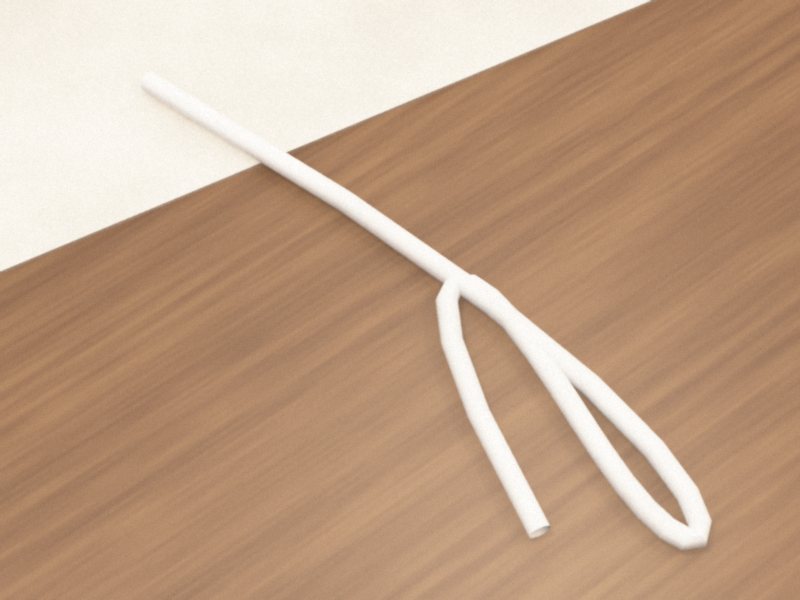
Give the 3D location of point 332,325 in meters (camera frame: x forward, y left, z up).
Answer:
(0.360, 0.015, -0.006)

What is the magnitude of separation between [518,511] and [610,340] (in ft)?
0.155

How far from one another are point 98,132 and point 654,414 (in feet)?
0.468

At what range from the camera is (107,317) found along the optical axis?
36.1 cm

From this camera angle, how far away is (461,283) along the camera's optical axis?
14.16 inches

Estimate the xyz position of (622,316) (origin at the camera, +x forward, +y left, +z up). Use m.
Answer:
(0.363, -0.049, -0.004)

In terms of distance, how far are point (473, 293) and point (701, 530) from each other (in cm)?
7.0

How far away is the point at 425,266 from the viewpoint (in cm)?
36.3

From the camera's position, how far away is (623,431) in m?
0.344

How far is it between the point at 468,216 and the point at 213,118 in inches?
2.47

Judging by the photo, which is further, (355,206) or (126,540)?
(355,206)

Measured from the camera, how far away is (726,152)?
15.16 inches

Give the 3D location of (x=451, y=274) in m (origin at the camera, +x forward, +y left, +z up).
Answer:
(0.361, -0.011, 0.006)

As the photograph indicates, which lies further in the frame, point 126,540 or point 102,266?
point 102,266

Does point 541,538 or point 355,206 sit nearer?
point 541,538

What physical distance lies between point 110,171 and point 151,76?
0.025 meters

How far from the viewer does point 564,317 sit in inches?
14.26

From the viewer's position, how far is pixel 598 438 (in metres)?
0.341

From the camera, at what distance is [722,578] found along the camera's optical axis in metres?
0.333

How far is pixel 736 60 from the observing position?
39.9 cm

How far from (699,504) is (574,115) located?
10.3 centimetres
